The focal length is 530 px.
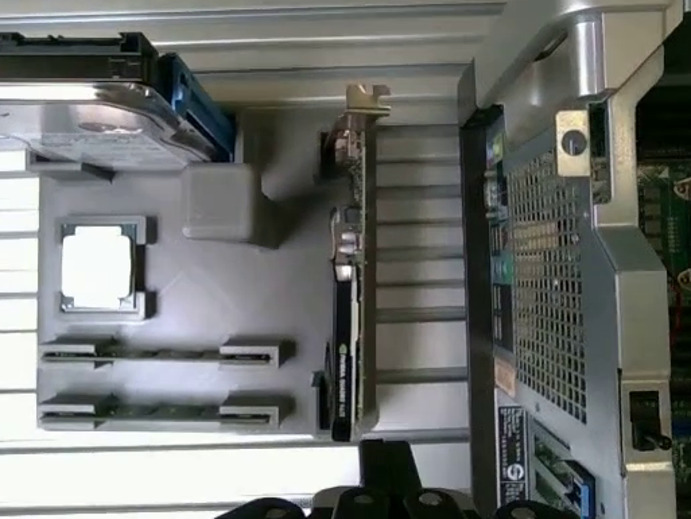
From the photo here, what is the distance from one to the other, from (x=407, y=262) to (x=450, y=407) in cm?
9.9

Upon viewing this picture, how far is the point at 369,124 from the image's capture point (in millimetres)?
249

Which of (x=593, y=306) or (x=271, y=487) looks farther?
(x=271, y=487)

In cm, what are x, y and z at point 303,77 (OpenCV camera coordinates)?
(-2.8, -12.1, 35.0)

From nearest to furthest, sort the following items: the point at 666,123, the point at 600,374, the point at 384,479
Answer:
the point at 384,479, the point at 600,374, the point at 666,123

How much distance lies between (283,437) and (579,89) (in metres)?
0.267

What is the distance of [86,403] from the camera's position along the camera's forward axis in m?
0.317

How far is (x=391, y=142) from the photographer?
351 mm

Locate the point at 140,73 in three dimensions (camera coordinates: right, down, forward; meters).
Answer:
(-0.075, -0.068, 0.192)

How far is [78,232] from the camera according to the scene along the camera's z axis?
1.070 ft

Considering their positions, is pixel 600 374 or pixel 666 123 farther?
pixel 666 123

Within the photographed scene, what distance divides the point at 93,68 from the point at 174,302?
17.6 centimetres

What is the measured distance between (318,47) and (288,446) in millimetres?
264

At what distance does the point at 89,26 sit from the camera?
351 millimetres

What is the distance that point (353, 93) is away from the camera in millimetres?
221

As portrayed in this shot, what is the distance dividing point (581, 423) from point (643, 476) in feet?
0.107

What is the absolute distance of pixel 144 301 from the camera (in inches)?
12.93

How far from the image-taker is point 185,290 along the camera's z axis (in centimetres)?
33.8

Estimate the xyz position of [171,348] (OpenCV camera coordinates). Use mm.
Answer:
(-111, 57, 338)

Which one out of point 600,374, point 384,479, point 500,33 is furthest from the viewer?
point 500,33

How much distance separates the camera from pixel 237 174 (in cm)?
20.0

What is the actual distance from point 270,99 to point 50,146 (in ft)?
0.456

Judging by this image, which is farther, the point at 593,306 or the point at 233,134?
the point at 233,134
